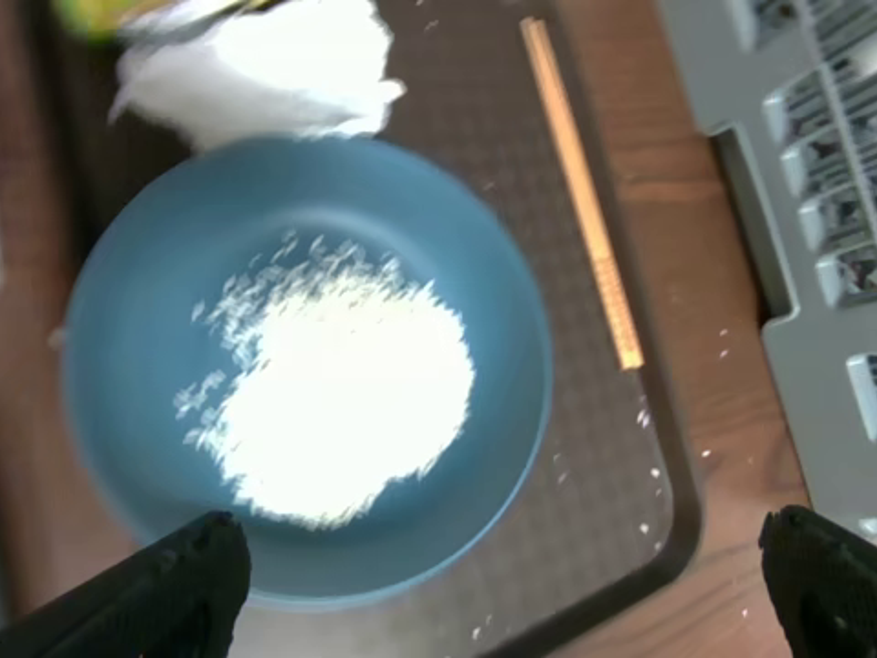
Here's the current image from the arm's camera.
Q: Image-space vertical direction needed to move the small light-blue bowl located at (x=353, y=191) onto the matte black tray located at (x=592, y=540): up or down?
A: down
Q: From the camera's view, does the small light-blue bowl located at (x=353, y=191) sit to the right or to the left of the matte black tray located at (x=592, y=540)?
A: left
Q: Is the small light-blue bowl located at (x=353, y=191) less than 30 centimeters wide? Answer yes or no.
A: yes
